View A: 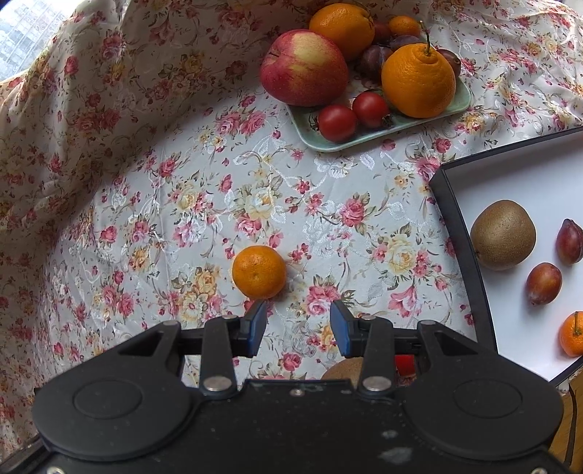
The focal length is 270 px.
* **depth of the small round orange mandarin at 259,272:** 198mm
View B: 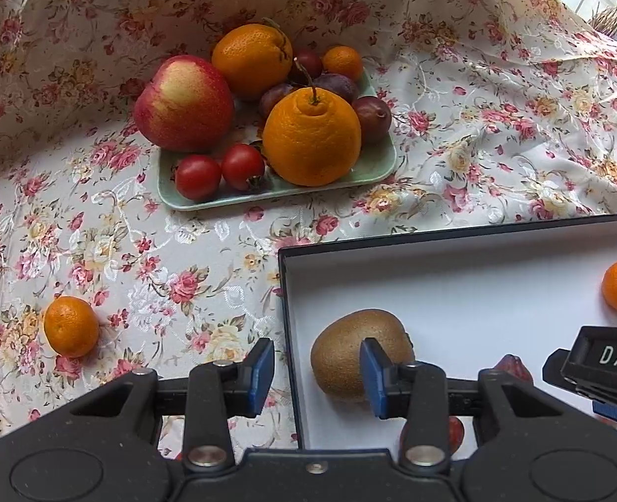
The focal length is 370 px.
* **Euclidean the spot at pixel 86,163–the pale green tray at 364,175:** 249mm
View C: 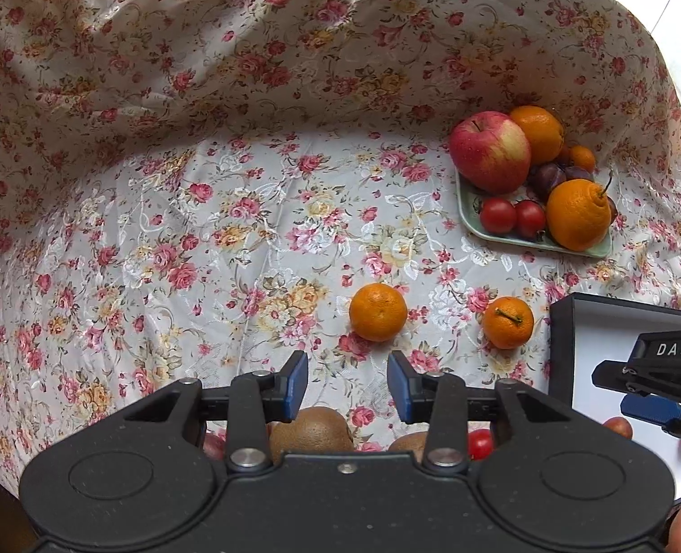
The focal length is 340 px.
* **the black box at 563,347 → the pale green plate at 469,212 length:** 150mm
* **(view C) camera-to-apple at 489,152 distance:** 248mm
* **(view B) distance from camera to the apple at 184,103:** 229mm
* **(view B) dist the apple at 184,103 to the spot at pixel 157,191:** 81mm
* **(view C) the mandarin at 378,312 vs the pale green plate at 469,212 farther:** The pale green plate
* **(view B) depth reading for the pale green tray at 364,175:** 277mm
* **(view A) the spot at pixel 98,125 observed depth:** 232mm
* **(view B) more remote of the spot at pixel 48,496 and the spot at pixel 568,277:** The spot at pixel 568,277
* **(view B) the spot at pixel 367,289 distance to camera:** 242mm
